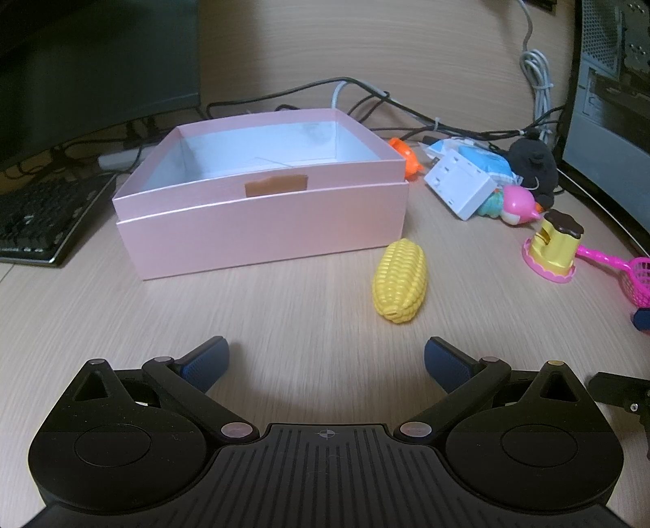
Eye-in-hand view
### Hey, which is nearer the camera, the pink box or the toy corn?
the toy corn

### the toy corn how wide
(in inches)
1.2 inches

